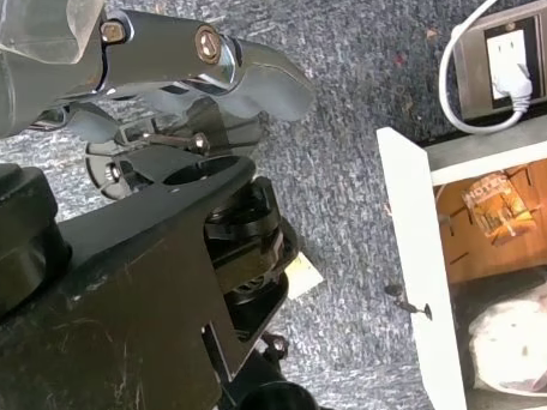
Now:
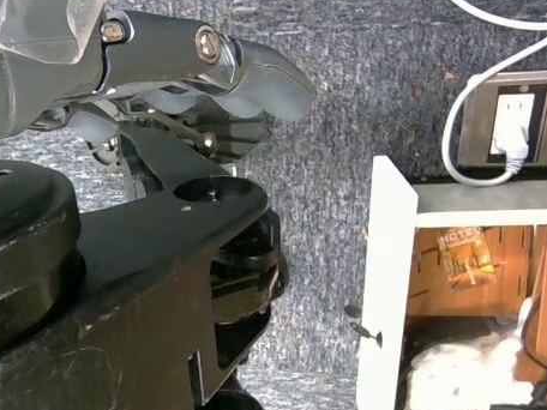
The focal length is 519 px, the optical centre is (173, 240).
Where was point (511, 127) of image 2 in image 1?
[508, 67]
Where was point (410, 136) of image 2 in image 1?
[408, 101]
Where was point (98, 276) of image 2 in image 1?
[84, 254]
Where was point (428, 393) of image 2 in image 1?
[495, 359]
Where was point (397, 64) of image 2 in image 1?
[375, 34]
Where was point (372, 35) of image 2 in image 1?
[344, 13]
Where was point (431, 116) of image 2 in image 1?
[423, 77]
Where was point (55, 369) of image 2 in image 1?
[49, 344]
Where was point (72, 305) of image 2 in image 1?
[57, 278]
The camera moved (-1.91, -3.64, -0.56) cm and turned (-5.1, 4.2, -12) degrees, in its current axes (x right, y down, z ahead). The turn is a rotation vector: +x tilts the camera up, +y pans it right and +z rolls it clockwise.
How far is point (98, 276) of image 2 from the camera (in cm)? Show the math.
Match in image 1: (84, 254)
Lens distortion: small
Without the rotation = (84, 254) rotated by (5.1, -4.2, 12) degrees = (48, 185)
Shift in y = 185 - 276 = -91 px
Pixels from centre = 185 - 240 = -55 px
Depth = (focal length * move down - pixels from centre * move ahead) / shift = (519 * (-3.64) - (-55) * (-0.56)) / (-91) = (-1889.16 - 30.8) / (-91) = -1919.96 / (-91) = 21.1 cm
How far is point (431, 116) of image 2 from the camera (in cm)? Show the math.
Match in image 1: (423, 77)
Lens distortion: small
Without the rotation = (423, 77) rotated by (5.1, -4.2, 12) degrees = (417, 84)
Shift in y = 84 - 116 = -32 px
Pixels from centre = 84 - 240 = -156 px
Depth = (focal length * move down - pixels from centre * move ahead) / shift = (519 * (-3.64) - (-156) * (-0.56)) / (-32) = (-1889.16 - 87.36) / (-32) = -1976.52 / (-32) = 61.8 cm
